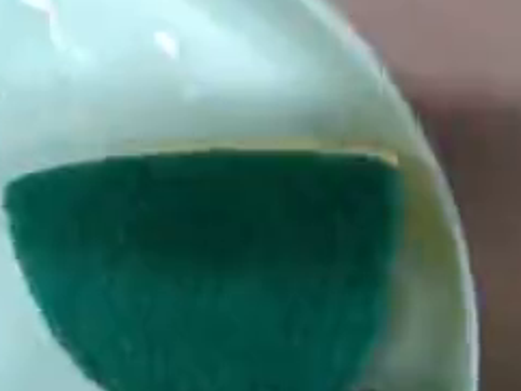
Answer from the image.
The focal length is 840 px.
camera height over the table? 16.4 cm
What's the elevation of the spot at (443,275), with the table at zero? 1.7 cm
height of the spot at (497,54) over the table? 0.0 cm
